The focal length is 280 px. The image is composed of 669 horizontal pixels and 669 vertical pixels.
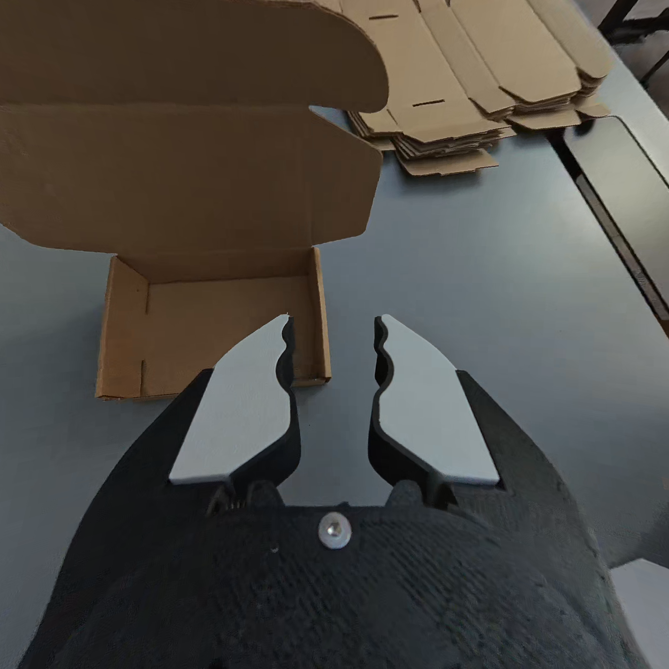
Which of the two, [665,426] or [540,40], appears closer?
[665,426]

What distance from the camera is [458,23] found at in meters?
0.36

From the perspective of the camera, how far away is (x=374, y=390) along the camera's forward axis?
236 millimetres

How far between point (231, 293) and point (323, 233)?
104 mm

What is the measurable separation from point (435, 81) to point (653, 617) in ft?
1.63

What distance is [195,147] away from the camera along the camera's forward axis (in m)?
0.13

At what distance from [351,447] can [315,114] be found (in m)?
0.21

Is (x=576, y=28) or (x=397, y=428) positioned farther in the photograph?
(x=576, y=28)

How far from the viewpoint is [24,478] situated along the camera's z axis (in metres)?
0.20

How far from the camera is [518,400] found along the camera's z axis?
242 millimetres

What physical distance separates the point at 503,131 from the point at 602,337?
0.23 m

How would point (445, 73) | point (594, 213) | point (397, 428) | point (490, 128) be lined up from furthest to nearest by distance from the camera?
point (445, 73)
point (594, 213)
point (490, 128)
point (397, 428)

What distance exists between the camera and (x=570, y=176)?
1.073ft

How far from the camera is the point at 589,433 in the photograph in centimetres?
23.8

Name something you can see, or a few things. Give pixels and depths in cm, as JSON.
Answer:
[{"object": "brown cardboard box", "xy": [217, 325], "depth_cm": 24.0}, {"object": "grey worktop", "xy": [470, 289], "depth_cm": 26.9}]

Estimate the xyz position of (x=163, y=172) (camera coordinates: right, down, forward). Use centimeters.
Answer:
(-8.6, -8.2, 14.2)

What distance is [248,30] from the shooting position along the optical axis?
0.09 metres

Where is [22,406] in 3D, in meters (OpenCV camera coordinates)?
(-0.236, 0.054, 0.212)
